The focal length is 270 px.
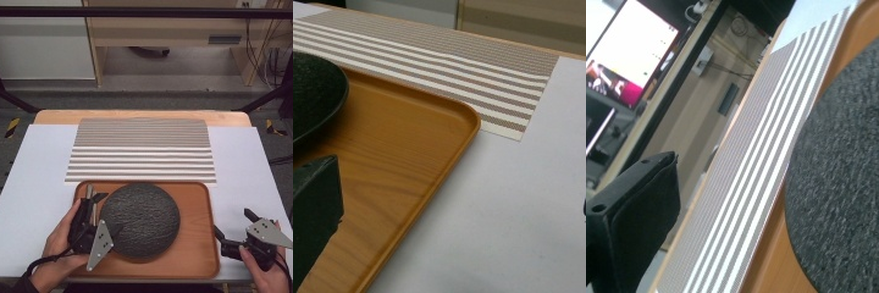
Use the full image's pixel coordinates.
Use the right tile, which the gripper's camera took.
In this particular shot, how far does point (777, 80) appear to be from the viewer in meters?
0.419

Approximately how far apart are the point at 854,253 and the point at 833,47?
0.858 ft

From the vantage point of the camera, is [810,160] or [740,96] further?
[740,96]

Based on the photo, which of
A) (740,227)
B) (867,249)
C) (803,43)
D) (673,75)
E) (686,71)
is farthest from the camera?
(673,75)

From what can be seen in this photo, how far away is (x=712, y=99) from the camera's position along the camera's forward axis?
5.184ft

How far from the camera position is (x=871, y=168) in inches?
6.34

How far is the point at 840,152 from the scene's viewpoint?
0.618ft

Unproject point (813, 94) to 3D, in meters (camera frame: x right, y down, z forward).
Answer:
(0.095, -0.061, 0.300)

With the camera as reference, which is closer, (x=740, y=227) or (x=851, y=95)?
(x=851, y=95)

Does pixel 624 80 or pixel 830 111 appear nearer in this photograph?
pixel 830 111

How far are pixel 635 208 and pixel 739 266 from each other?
216mm

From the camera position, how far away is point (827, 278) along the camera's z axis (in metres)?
0.149

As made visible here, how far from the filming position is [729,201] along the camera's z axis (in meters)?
0.351

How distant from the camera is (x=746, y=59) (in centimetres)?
167.0

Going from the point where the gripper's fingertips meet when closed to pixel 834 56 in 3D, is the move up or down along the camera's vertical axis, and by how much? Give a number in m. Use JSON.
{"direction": "up", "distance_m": 0.106}

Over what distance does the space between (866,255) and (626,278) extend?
0.125 meters

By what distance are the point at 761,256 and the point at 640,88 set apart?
5.504 ft

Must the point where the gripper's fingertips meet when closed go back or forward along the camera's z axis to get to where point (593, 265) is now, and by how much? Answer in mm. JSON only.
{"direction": "back", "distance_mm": 46}

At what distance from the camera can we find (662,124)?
4.787 feet

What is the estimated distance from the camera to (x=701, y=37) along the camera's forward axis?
123.2 cm

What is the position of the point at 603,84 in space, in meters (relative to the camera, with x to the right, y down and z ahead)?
(-0.743, -0.361, 1.658)

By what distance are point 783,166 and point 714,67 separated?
4.600 feet

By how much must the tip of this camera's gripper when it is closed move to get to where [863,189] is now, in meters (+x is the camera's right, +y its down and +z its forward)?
(0.058, 0.020, 0.048)

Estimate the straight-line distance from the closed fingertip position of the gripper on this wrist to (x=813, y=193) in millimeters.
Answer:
91

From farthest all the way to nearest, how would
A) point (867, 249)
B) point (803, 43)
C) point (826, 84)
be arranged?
point (803, 43) > point (826, 84) > point (867, 249)

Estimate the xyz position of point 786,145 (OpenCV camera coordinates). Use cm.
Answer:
(6.2, -0.1, 29.5)

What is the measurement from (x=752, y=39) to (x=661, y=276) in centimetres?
156.6
